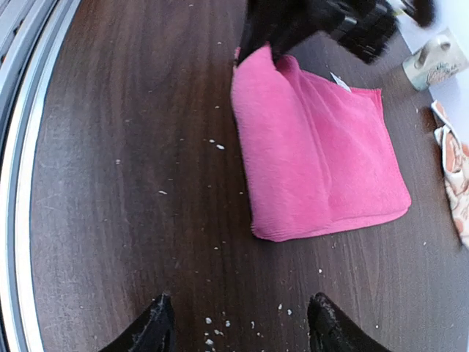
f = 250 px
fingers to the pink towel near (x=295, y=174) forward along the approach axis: 6 cm.
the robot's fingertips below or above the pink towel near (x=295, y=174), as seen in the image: Below.
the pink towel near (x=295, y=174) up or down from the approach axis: Up.
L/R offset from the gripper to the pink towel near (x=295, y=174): 3 cm to the right.
